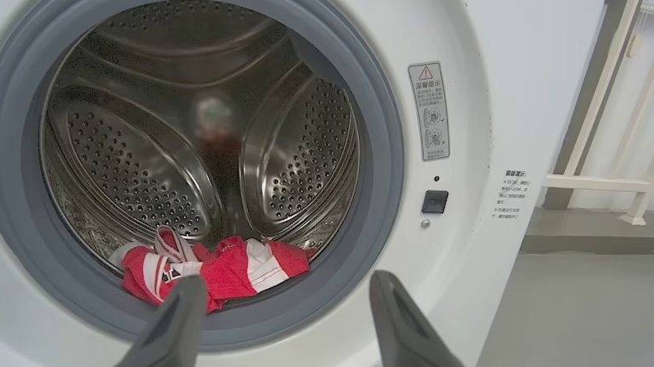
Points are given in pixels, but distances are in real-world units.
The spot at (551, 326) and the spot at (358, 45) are 105.7 centimetres apart.
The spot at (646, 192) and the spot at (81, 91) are 204.0 centimetres apart.
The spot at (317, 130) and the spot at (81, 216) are 41.6 centimetres apart.
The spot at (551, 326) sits 107.3 centimetres from the camera.
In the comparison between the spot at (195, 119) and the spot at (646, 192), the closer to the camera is the spot at (195, 119).
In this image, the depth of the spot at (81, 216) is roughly 63.3 centimetres.
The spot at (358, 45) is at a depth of 33.2 centimetres.
